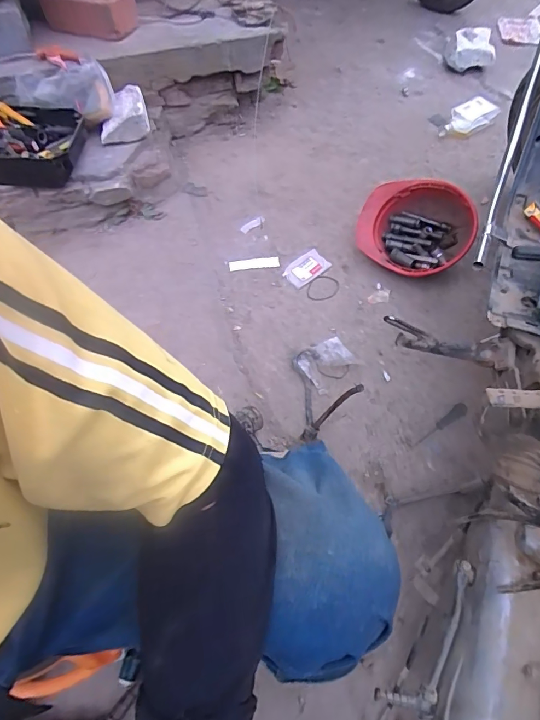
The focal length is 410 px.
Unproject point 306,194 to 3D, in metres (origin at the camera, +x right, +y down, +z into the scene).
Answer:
(0.108, -0.471, 1.181)

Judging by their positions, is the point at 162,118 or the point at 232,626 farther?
the point at 162,118

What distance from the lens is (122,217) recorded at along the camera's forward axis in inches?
44.91

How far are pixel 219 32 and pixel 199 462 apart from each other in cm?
132.2

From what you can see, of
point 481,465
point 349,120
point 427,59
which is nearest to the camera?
point 481,465

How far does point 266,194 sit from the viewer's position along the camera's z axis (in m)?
1.207

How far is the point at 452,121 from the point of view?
4.183 ft

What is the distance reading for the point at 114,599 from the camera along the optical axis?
360mm

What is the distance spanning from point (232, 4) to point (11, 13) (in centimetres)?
57.7

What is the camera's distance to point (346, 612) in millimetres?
282

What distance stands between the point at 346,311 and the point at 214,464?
0.785 m

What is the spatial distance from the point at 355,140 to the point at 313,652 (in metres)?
1.381

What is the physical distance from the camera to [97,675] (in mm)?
671

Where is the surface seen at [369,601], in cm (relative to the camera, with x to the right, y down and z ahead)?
(7.2, 17.4, 29.1)

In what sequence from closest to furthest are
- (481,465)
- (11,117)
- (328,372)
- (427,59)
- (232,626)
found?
(232,626) → (481,465) → (328,372) → (11,117) → (427,59)

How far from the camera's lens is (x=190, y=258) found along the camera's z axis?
1092 mm

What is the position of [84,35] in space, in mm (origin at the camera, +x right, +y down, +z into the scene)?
(-466, -820, 1085)

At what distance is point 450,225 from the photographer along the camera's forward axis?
3.295ft

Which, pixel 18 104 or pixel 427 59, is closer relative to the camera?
pixel 18 104

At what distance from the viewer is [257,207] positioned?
3.858ft

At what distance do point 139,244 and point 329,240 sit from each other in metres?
0.507

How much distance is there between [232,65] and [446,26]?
1.012 meters

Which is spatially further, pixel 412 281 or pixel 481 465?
pixel 412 281
